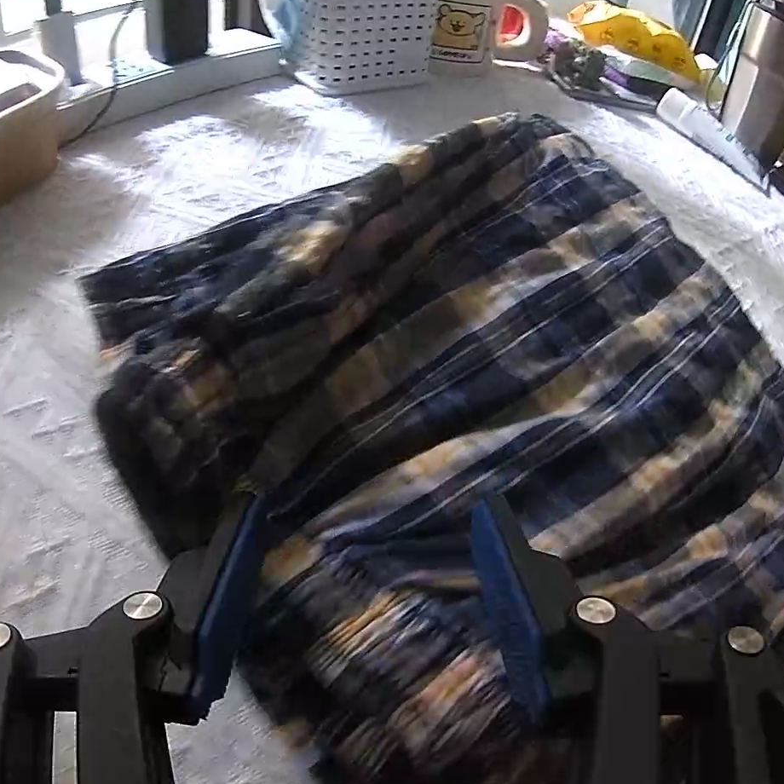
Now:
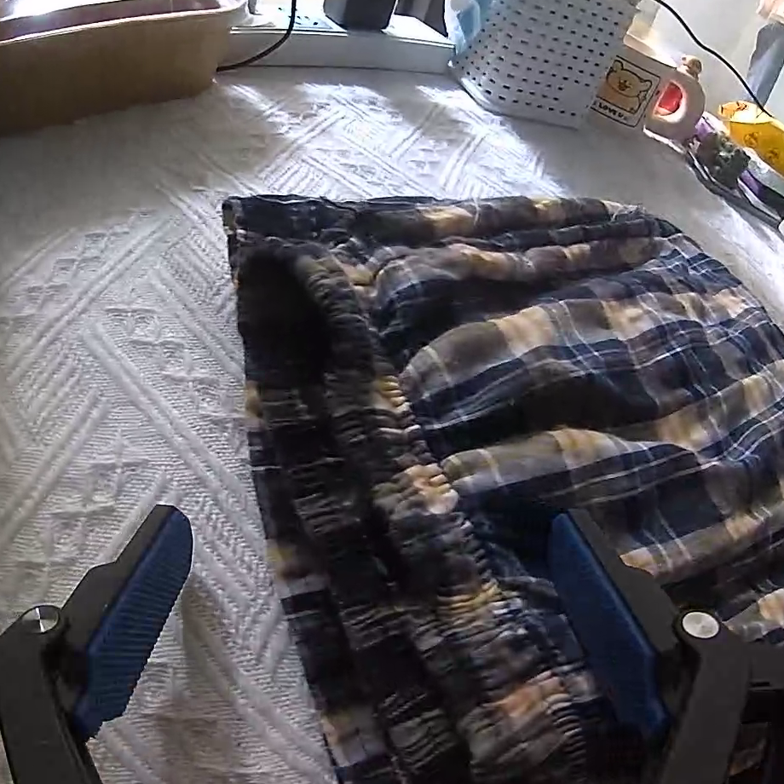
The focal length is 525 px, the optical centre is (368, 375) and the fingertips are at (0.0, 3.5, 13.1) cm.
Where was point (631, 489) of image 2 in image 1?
[506, 483]
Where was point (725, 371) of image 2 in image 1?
[611, 319]
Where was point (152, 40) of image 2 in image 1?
out of view
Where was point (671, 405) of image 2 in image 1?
[546, 374]
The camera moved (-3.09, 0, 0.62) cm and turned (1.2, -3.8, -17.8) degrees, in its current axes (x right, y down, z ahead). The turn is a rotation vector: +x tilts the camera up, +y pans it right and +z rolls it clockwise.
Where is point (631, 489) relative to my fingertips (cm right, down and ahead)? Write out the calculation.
Match in image 1: (506, 483)
Lens distortion: too large to triangulate
Depth ≈ 12.1 cm
Right of the camera ≈ 6.8 cm
Down from the camera ≈ 2.9 cm
From the fingertips = (right, down, depth) - fingertips = (6.8, 2.9, 12.1) - (0.0, 3.5, 13.1) = (6.8, -0.6, -1.0) cm
Between the fingers? no
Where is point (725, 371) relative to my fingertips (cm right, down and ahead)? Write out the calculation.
Match in image 1: (611, 319)
Lens distortion: too large to triangulate
Depth ≈ 15.7 cm
Right of the camera ≈ 12.9 cm
Down from the camera ≈ -0.2 cm
From the fingertips = (right, down, depth) - fingertips = (12.9, -0.2, 15.7) - (0.0, 3.5, 13.1) = (12.9, -3.7, 2.6) cm
Between the fingers? no
